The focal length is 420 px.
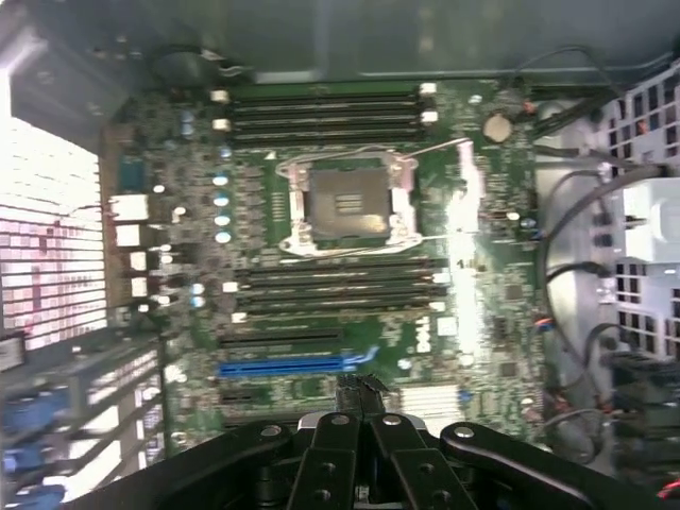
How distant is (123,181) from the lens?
0.29 m

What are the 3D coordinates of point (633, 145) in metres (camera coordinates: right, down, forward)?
(0.213, -0.083, 0.299)

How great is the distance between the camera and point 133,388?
0.26m

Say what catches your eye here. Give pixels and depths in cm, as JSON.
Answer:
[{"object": "motherboard", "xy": [477, 276], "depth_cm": 31.3}]

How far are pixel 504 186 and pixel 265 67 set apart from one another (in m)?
0.19

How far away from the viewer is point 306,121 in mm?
306

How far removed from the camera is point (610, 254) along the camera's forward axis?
329 mm

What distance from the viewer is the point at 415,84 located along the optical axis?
30.7cm

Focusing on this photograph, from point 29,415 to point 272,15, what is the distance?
9.13 inches

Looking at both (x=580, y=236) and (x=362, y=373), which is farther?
(x=580, y=236)

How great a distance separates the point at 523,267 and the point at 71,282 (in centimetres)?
30.1

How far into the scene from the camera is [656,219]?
23.5 centimetres

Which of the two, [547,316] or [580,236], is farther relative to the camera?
[580,236]

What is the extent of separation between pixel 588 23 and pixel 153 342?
347 mm

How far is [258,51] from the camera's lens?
0.879 feet

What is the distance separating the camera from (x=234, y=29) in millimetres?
240

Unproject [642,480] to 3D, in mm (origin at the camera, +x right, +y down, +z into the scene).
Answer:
(185, 135, 252)
